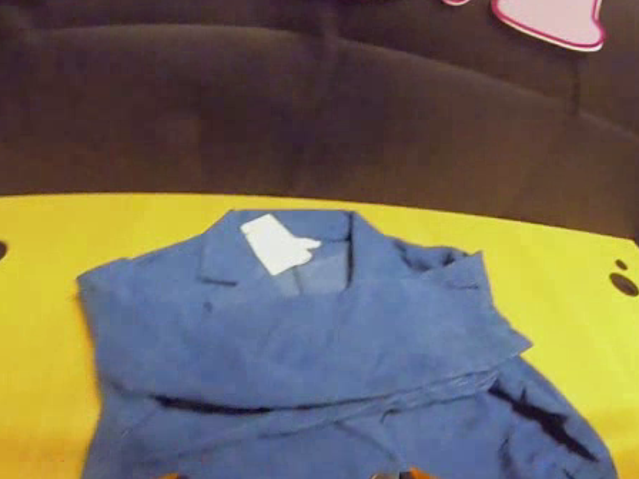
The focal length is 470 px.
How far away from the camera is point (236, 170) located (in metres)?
0.536

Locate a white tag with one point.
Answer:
(278, 243)

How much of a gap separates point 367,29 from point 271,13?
0.096 meters

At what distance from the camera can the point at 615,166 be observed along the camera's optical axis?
540mm

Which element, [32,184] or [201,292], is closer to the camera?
[201,292]

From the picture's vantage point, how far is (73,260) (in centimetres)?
41.6

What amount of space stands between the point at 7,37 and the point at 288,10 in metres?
0.299

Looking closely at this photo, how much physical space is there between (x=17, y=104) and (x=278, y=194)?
1.135ft

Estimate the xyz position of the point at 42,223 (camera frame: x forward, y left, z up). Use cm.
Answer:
(46.5, 32.0, 3.7)

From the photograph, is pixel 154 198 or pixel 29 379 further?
pixel 154 198

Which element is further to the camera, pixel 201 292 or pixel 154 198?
pixel 154 198

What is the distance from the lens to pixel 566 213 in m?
0.608

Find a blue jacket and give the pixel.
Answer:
[307, 471]

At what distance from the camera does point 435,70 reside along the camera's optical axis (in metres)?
0.464

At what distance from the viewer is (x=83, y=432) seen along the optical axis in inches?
9.94

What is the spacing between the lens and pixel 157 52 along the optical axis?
42.0 centimetres

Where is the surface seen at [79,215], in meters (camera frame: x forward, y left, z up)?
(0.487, 0.280, 0.043)

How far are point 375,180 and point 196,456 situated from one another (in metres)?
0.426

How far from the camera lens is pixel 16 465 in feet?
0.714
